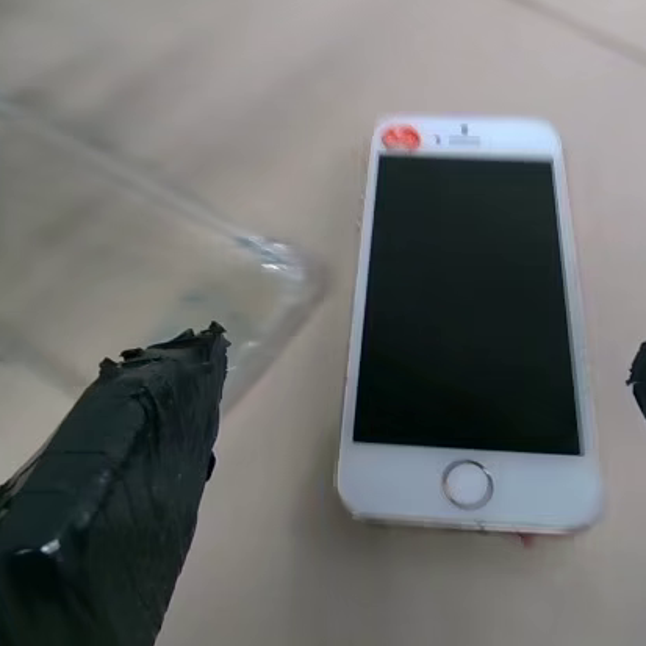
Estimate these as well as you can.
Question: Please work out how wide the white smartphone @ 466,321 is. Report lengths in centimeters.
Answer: I'd say 5.4 cm.

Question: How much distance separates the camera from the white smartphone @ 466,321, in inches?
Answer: Roughly 5.8 in from the viewpoint.

